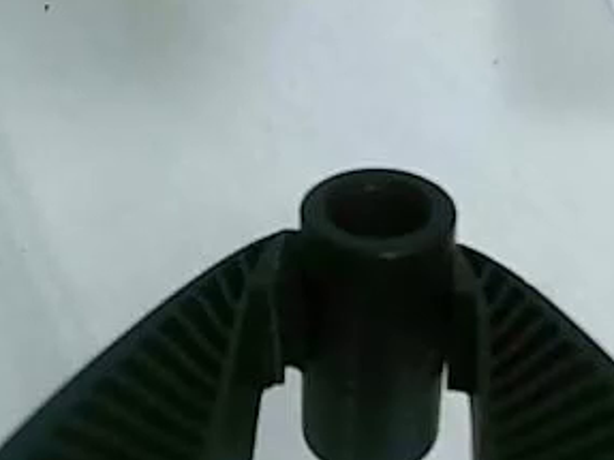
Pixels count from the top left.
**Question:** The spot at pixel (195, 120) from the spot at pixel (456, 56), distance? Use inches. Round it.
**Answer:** Around 2in

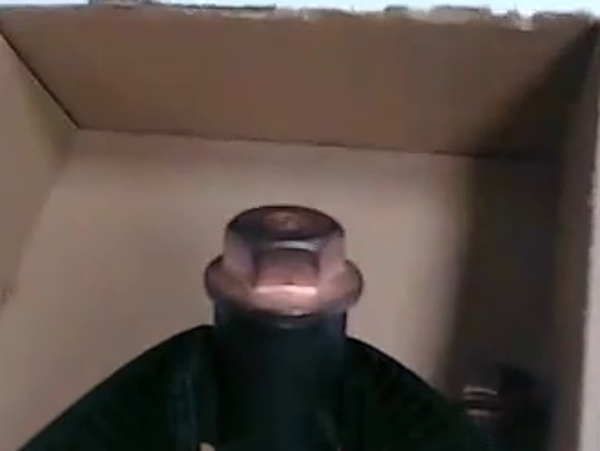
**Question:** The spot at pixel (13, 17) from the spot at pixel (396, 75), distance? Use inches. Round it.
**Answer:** Around 4in

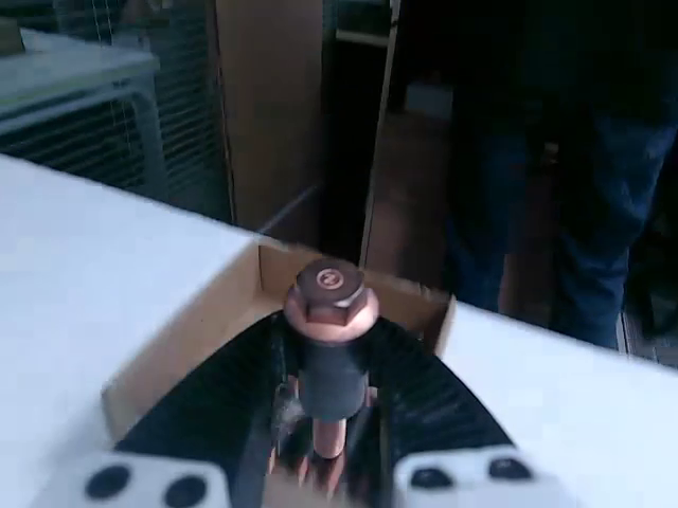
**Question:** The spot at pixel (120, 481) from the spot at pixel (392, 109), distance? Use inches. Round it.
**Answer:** Around 44in

